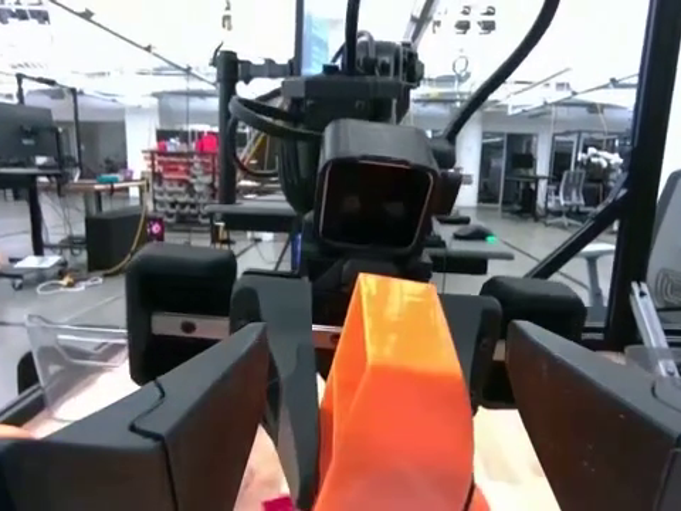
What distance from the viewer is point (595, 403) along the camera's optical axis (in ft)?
0.241

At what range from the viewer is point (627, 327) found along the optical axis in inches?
25.50

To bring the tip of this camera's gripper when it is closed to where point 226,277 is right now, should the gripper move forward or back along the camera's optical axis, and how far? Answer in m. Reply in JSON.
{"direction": "forward", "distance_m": 0.075}

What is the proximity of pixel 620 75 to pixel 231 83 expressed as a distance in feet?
15.418

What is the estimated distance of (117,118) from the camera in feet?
15.915

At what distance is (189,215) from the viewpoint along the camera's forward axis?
16.984 feet

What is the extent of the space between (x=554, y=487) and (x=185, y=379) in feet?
0.235

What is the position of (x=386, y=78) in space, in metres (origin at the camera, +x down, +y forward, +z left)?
(-0.092, 0.240, -0.024)

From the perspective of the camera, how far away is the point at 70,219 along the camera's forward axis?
430.2 centimetres

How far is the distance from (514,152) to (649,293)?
4.620m

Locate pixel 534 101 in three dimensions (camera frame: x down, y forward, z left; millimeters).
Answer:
(-1575, 4654, -1982)

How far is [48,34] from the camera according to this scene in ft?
15.280

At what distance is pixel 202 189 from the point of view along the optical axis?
5163 millimetres

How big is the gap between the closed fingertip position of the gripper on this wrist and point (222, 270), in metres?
0.096

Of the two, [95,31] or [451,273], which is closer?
[451,273]

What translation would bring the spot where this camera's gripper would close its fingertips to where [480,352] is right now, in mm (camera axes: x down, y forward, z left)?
(17, 67, -41)

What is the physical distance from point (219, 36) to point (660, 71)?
487.8 cm

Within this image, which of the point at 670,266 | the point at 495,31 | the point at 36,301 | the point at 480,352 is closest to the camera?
the point at 480,352

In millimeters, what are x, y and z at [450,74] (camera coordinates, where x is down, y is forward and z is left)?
(-1781, 4506, -1083)

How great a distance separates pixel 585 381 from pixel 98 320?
3.439 m

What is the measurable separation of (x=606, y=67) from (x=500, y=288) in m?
5.308

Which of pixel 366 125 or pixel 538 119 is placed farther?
pixel 538 119

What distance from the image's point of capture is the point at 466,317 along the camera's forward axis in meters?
0.171

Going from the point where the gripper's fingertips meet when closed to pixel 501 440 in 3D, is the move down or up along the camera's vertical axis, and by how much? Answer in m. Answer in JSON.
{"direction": "down", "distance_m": 0.160}

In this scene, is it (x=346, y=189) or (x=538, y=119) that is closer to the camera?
(x=346, y=189)

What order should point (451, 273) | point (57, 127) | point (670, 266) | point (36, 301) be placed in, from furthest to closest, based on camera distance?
point (57, 127)
point (36, 301)
point (670, 266)
point (451, 273)

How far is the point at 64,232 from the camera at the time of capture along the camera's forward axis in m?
4.289
